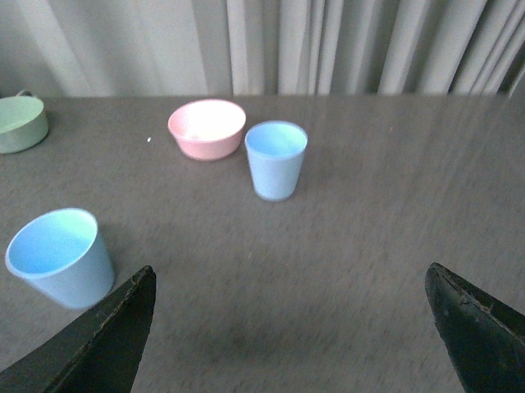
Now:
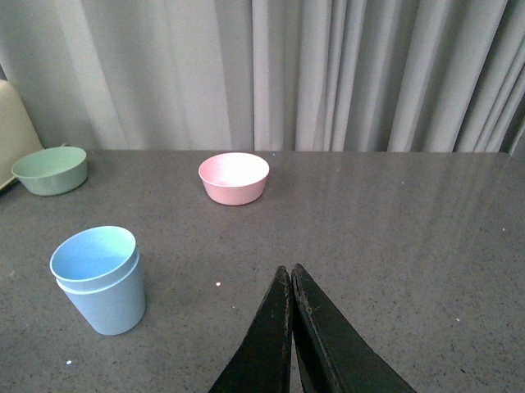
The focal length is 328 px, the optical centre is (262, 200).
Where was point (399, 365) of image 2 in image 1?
[370, 331]
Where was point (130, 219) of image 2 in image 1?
[96, 178]
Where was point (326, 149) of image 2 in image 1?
[310, 91]
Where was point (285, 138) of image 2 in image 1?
[266, 80]
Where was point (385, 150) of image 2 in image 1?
[375, 90]
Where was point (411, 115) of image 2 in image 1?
[404, 53]
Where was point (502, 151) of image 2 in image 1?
[501, 90]
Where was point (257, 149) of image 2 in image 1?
[235, 92]
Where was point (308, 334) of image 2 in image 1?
on the gripper
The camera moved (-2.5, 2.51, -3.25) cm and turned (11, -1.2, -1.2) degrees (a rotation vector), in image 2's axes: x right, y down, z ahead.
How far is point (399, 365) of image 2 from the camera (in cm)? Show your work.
Match in image 1: (370, 331)
Lens distortion: small
With the camera's turn undone = (370, 331) rotated by (-11, 1.2, 1.2) degrees = (386, 415)
Shift in y = 415 - 365 = 50 px
Pixels from centre = 415 - 200 = 215 px
Depth = (focal length · move down - pixels from centre · move ahead) / shift = (328 · 2.51 - 215 · (-3.25)) / 50 = (823.28 - (-698.75)) / 50 = 1522.03 / 50 = 30.4 cm
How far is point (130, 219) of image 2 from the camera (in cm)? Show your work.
Match in image 1: (96, 178)
Lens distortion: small
With the camera's turn undone = (96, 178) rotated by (-11, 1.2, 1.2) degrees = (104, 238)
Shift in x = 104 - 130 = -26 px
Pixels from centre = 104 - 262 = -158 px
Depth = (focal length · move right - pixels from centre · move ahead) / shift = (328 · (-2.5) - (-158) · (-3.25)) / (-26) = (-820 - 513.5) / (-26) = -1333.5 / (-26) = 51.3 cm
